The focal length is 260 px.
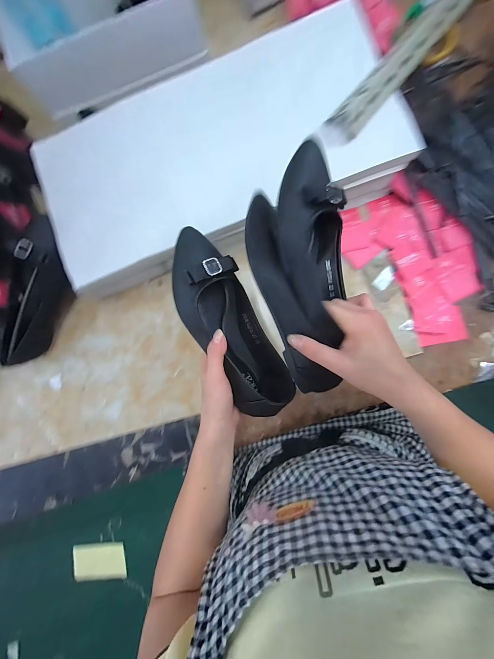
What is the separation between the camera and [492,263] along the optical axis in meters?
0.41

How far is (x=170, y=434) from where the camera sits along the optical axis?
0.47 metres

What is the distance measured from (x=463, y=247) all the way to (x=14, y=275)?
29.19 inches

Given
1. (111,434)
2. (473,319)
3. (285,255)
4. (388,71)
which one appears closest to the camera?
(285,255)

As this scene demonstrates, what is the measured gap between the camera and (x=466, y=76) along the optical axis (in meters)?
0.44

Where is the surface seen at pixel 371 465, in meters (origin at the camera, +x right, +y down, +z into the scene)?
(0.127, 0.139, 0.263)

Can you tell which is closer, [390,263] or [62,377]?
[390,263]

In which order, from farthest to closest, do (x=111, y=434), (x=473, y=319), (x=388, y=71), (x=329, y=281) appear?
(x=111, y=434), (x=473, y=319), (x=388, y=71), (x=329, y=281)

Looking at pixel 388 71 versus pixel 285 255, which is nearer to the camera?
pixel 285 255

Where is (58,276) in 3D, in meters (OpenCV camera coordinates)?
(-0.335, -0.093, 0.457)

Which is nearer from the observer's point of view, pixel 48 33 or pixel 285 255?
pixel 285 255

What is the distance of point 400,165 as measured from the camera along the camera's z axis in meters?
0.37

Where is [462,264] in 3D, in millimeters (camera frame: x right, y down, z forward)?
(354, -107, 422)

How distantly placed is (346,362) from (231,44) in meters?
0.62

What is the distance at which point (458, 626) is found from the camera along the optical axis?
0.15 m

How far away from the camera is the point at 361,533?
0.19 m

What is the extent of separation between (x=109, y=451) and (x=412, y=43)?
2.622ft

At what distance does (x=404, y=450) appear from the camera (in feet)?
1.42

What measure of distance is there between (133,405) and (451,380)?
54.4cm

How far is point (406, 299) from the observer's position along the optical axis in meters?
0.42

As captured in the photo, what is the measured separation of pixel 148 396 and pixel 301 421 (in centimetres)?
27.3

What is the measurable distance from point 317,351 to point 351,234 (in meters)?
0.28

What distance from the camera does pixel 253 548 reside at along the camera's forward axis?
0.22 metres
